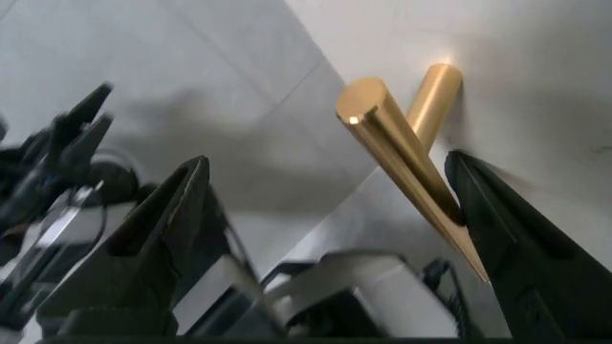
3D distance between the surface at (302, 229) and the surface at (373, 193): 238 millimeters
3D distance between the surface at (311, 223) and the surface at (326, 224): 56 millimeters
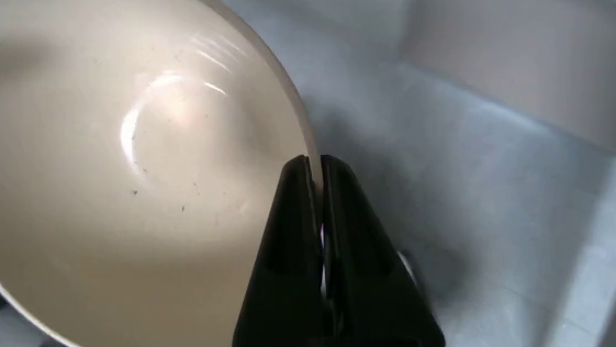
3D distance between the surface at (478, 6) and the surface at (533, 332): 524 millimeters
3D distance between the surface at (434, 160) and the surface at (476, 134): 78 millimeters
